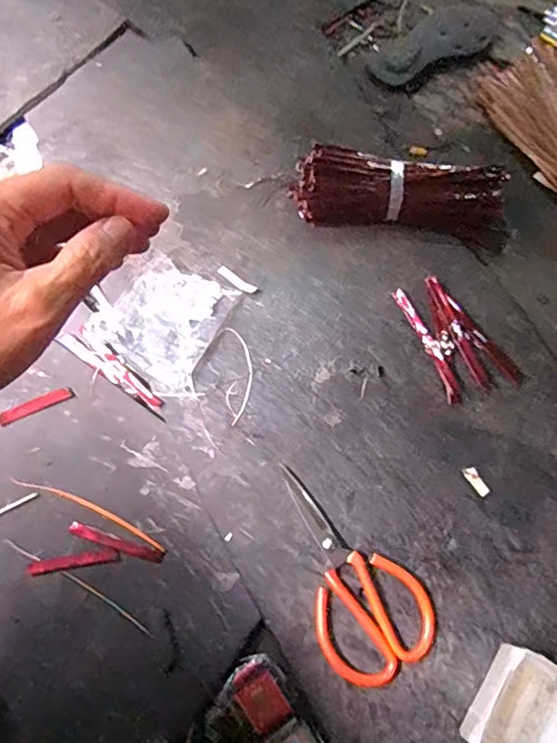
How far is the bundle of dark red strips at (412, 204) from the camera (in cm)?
69.6
